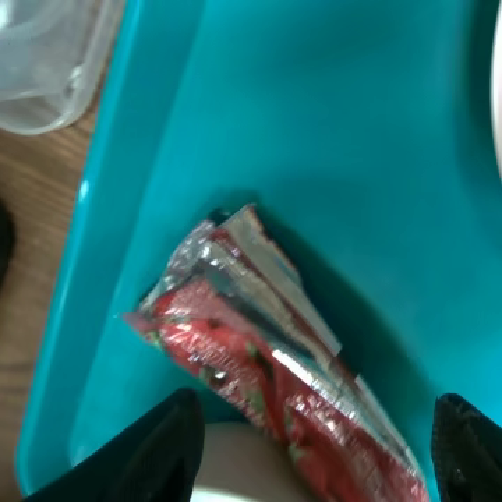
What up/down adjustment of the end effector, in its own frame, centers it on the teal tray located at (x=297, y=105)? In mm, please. A correction of 52 millimeters up.
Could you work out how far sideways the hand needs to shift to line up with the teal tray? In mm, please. From here, 6 millimeters to the left.
